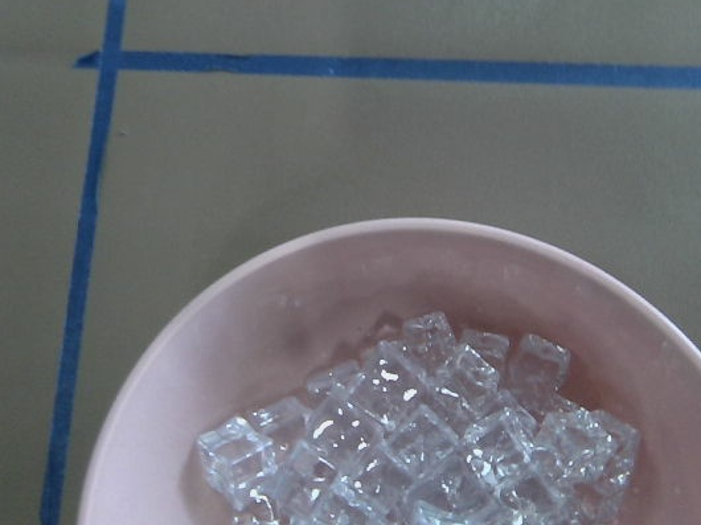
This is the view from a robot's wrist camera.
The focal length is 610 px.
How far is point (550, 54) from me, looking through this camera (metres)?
Its depth is about 0.269 metres.

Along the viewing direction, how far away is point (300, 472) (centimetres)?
It's 23.1 centimetres away.

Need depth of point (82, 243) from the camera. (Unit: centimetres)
About 30.5 centimetres.

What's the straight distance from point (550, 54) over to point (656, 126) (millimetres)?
approx 56 millimetres

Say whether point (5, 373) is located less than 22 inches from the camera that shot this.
Yes

